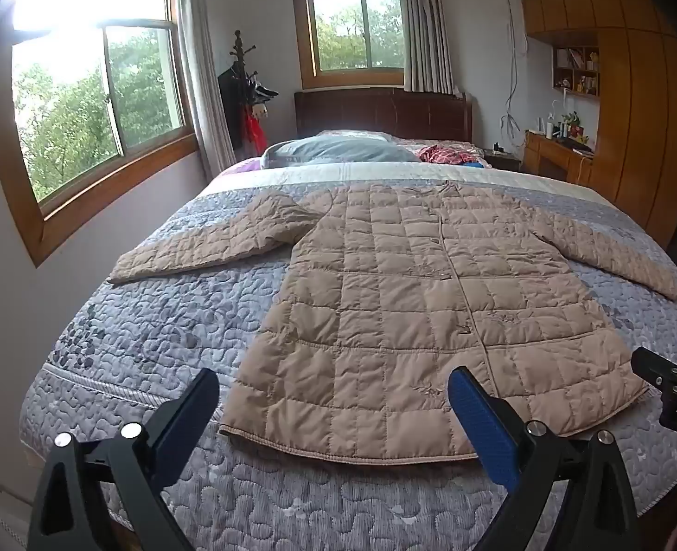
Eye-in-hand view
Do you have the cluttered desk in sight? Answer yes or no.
yes
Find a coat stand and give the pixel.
(240, 93)
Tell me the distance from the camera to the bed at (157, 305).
14.1 inches
